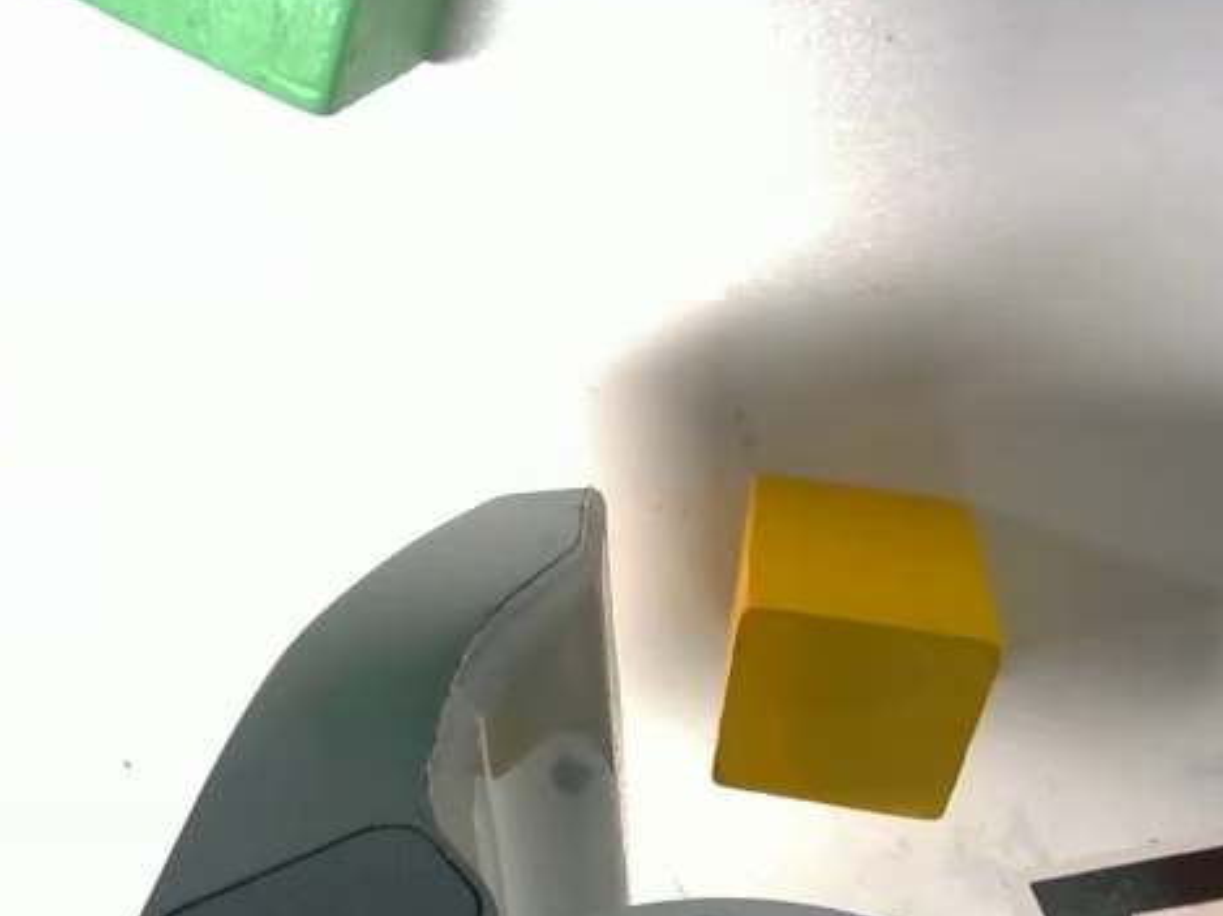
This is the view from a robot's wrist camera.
The vertical direction in the picture that takes the yellow cube @ x=864, y=651 to the green cube @ x=314, y=32 is up.
The displacement taking the black strip @ x=1088, y=906 to the green cube @ x=314, y=32, expressed in the camera's left/right, up/down and forward/back, is 0.149 m left, 0.138 m up and 0.121 m back.
Horizontal centring requires the yellow cube @ x=864, y=651 to move toward the left.
Distance to the camera of the black strip, compared with the yellow cube @ x=864, y=651: farther.
